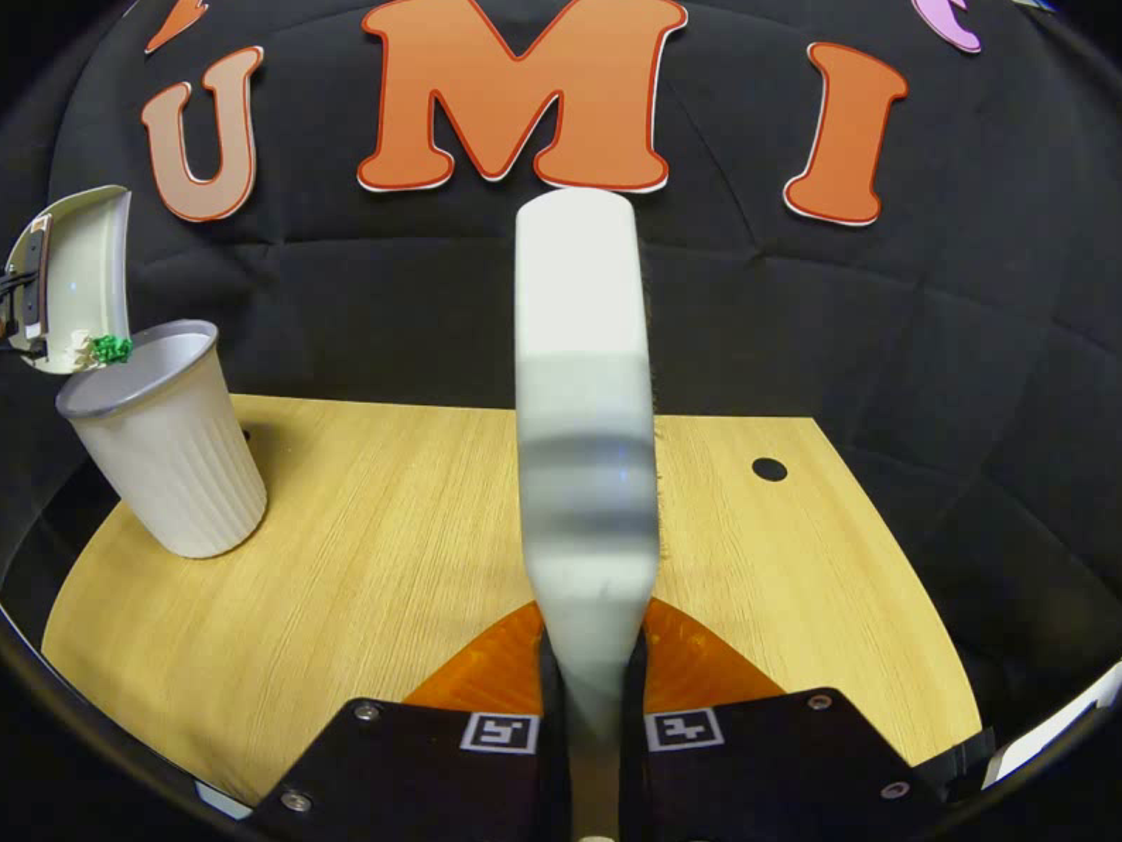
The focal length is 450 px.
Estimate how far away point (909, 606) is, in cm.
30.1
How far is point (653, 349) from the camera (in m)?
0.56
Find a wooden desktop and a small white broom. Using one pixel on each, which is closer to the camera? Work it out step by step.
Wooden desktop: pixel (376, 554), depth ≈ 36.5 cm
Small white broom: pixel (581, 413), depth ≈ 10.6 cm
Compare the depths: 10.6 < 36.5
Answer: small white broom
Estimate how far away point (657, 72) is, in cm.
37.2
